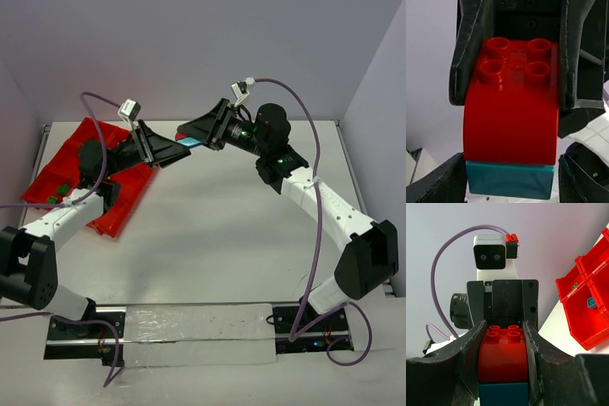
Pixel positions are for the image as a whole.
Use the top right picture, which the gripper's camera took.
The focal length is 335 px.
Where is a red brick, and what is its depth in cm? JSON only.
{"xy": [510, 118], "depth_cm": 10.9}
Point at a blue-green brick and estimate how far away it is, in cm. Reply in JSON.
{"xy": [508, 179], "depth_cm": 12.1}
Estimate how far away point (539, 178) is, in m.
0.119
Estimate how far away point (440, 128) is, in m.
0.814
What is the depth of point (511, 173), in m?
0.118
